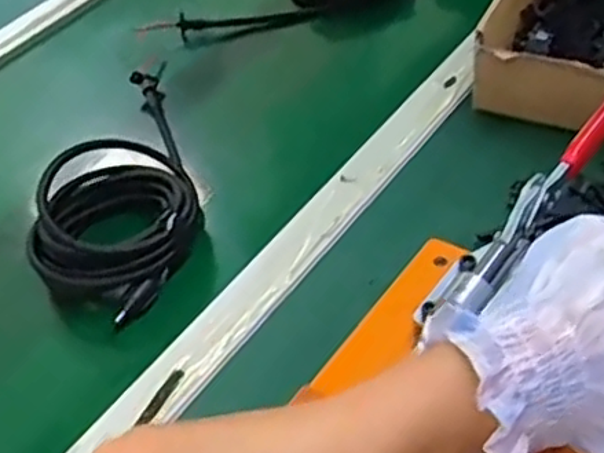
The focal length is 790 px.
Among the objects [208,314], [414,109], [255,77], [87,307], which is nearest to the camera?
[208,314]

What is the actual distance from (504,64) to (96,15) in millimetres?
743

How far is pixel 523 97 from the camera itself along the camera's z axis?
63.1cm

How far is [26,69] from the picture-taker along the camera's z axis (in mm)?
1204

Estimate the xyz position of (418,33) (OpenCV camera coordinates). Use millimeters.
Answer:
(144, -234, 994)

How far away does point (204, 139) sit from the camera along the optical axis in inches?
51.40

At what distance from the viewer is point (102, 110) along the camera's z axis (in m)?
1.24

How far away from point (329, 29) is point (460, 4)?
170mm

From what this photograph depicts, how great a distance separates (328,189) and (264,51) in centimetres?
57.1

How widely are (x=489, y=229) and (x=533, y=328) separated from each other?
0.30 m

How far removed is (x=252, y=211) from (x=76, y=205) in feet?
2.42

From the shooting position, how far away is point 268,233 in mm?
1372

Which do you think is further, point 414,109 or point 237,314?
point 414,109

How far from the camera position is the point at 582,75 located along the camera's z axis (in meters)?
0.59

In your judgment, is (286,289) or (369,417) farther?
(286,289)

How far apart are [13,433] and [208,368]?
73.0cm

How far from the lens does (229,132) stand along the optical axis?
4.207 ft

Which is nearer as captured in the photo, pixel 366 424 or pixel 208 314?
pixel 366 424

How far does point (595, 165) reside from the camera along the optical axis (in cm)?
60.9

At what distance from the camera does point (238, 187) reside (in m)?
1.34

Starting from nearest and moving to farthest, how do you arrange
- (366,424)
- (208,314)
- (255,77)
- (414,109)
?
(366,424) < (208,314) < (414,109) < (255,77)

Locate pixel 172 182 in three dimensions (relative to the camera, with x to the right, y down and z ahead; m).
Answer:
(-0.096, -0.032, 0.609)

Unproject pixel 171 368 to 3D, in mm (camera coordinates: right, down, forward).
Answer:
(-83, 90, 502)
